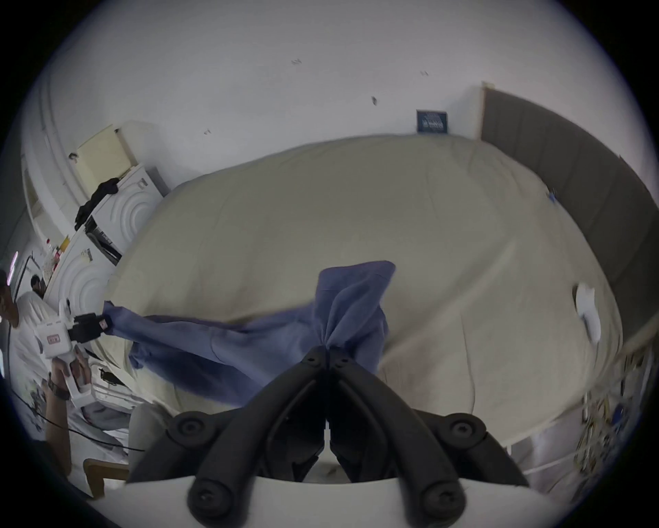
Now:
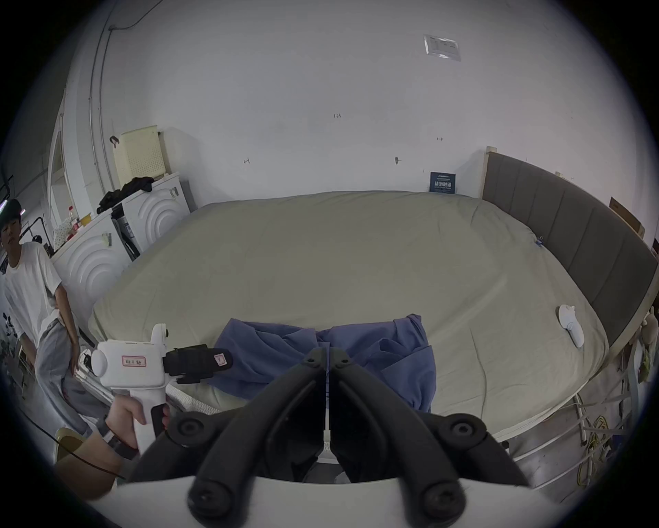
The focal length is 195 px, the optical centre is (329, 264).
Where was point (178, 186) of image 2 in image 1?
[145, 176]
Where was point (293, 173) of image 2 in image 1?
[258, 133]
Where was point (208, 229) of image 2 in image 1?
[174, 216]
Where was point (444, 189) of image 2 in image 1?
[435, 129]
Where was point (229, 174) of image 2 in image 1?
[193, 150]
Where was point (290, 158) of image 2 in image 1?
[252, 118]
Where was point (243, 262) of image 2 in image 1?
[201, 252]
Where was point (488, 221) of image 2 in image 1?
[489, 168]
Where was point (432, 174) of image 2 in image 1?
[419, 113]
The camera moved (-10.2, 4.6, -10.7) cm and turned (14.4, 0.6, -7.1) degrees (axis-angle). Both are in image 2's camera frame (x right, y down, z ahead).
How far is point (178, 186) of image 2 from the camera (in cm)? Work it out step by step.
In image 1: (145, 176)
Lens distortion: too large to triangulate
Estimated depth ≈ 114.3 cm
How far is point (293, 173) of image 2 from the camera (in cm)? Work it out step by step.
In image 1: (258, 133)
Lens distortion: too large to triangulate
Estimated depth ≈ 116.8 cm
